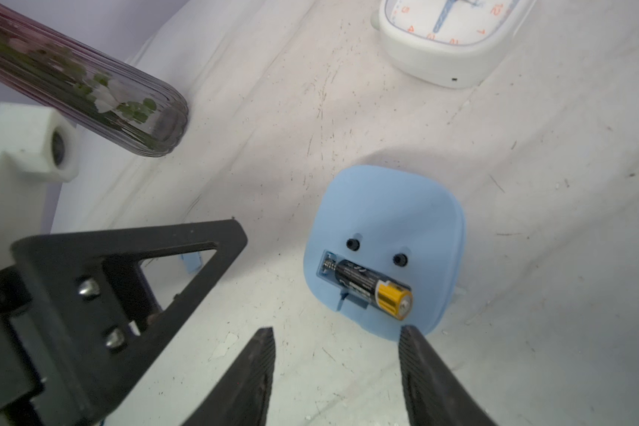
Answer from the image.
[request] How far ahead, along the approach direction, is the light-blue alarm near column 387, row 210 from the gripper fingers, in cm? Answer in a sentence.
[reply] Moving straight along its axis, the tool tip reaches the level of the light-blue alarm near column 387, row 210 after 6.9 centimetres.
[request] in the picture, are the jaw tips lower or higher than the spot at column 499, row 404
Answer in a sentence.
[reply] In the picture, the jaw tips appear higher than the spot at column 499, row 404.
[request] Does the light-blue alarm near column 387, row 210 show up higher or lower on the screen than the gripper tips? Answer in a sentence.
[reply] In the picture, the light-blue alarm near column 387, row 210 appears higher than the gripper tips.
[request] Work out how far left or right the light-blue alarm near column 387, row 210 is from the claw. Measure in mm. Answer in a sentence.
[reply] The left-right offset of the light-blue alarm near column 387, row 210 with respect to the end effector is 31 millimetres right.
